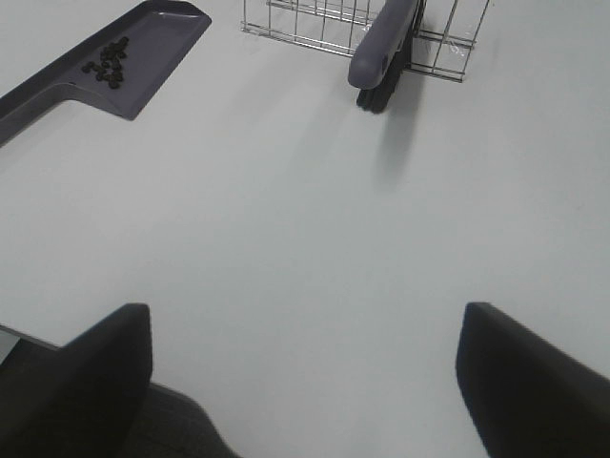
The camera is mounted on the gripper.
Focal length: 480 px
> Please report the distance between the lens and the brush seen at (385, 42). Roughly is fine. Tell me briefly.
That's 418 millimeters.
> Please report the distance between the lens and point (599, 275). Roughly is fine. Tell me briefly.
That's 429 millimeters.
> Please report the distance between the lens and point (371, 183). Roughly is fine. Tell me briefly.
That's 489 millimeters.
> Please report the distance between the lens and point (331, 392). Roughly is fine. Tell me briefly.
That's 354 millimeters.
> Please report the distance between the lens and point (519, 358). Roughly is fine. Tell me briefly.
That's 92 millimeters.
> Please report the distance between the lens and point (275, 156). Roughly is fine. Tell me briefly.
That's 509 millimeters.
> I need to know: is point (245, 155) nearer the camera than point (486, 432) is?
No.
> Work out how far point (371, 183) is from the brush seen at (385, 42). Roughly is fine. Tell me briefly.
Approximately 138 millimeters.
